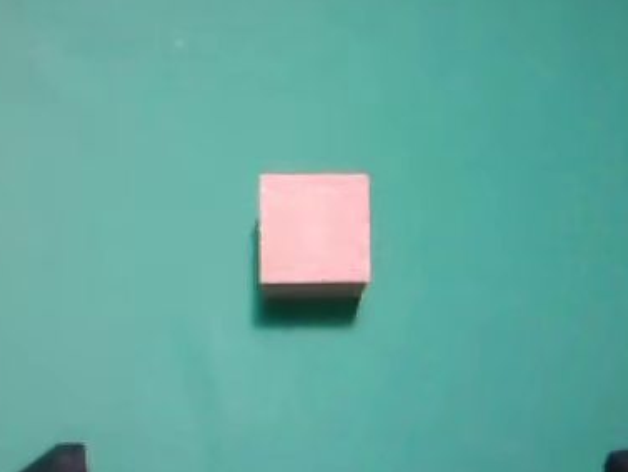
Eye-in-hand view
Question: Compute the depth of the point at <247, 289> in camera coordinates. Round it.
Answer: approximately 10in

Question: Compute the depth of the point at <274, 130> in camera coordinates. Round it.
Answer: approximately 10in

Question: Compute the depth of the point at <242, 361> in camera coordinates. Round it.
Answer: approximately 10in

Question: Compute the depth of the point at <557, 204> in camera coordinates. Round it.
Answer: approximately 10in

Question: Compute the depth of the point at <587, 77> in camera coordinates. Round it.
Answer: approximately 11in

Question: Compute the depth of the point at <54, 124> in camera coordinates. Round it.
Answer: approximately 10in

